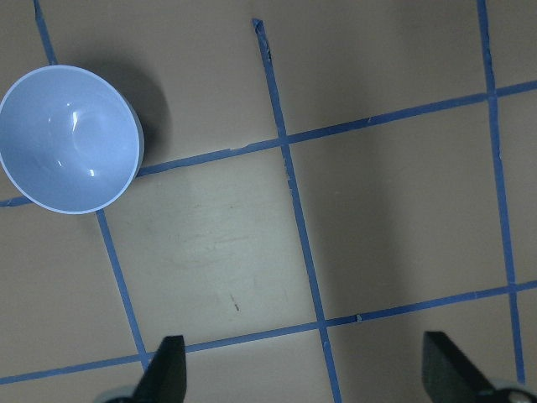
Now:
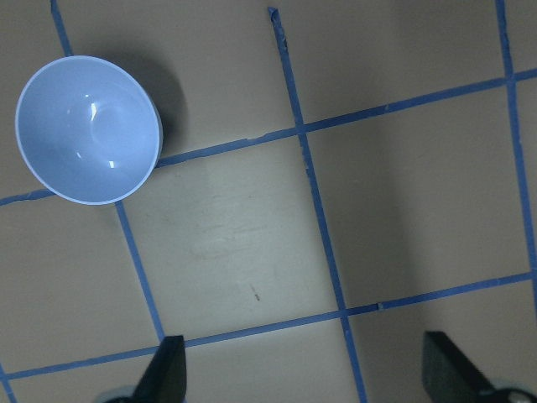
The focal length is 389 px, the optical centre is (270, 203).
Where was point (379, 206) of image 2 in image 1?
[360, 218]
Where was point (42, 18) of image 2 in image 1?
[25, 25]
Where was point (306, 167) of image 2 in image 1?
[288, 179]
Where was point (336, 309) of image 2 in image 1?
[314, 320]
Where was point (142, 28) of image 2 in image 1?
[125, 37]
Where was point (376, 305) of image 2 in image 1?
[354, 316]
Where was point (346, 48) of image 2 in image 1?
[329, 61]
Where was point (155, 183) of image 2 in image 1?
[136, 192]
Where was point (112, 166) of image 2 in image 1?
[93, 175]
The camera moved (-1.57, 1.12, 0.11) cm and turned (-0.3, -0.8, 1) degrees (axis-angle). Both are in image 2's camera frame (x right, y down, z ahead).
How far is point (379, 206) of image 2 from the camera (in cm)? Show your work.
Same point in image 1: (360, 218)
Lens distortion: small
Corrected for the turn = (360, 218) rotated by (0.3, 0.8, -1) degrees = (366, 214)
Shift in x = 366 - 379 = -13 px
Pixels from centre = 366 - 270 = 96 px
Depth = (focal length · move right - pixels from centre · move ahead) / shift = (389 · (-1.57) - 96 · 0.11) / (-13) = (-610.73 - 10.56) / (-13) = -621.29 / (-13) = 47.8 cm
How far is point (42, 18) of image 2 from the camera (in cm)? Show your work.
Same point in image 1: (25, 25)
Lens distortion: small
Corrected for the turn = (25, 25) rotated by (0.3, 0.8, -1) degrees = (29, 28)
Shift in x = 29 - 42 = -13 px
Pixels from centre = 29 - 270 = -241 px
Depth = (focal length · move right - pixels from centre · move ahead) / shift = (389 · (-1.57) - (-241) · 0.11) / (-13) = (-610.73 - (-26.51)) / (-13) = -584.22 / (-13) = 44.9 cm
